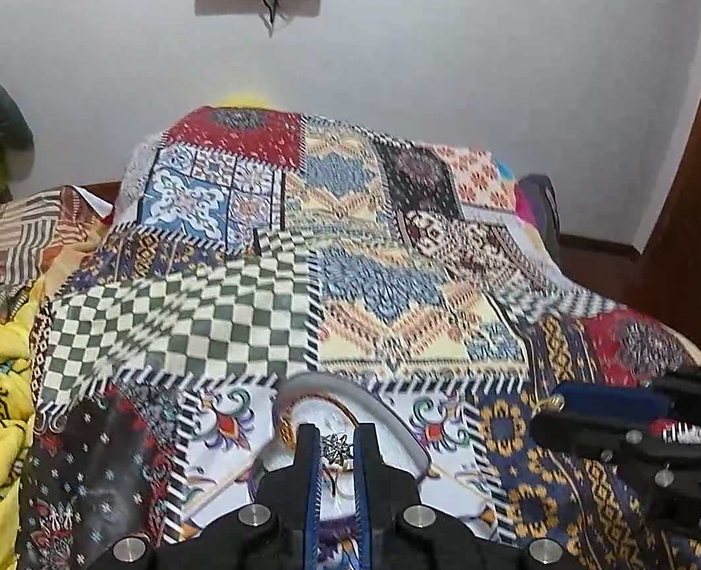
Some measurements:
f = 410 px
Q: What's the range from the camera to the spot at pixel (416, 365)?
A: 29.3 cm
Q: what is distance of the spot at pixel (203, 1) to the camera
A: 106.6 cm
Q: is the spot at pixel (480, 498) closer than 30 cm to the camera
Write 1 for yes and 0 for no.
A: 1
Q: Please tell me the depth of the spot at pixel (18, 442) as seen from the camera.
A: 26.5 cm
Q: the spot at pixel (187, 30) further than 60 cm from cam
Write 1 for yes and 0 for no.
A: 1
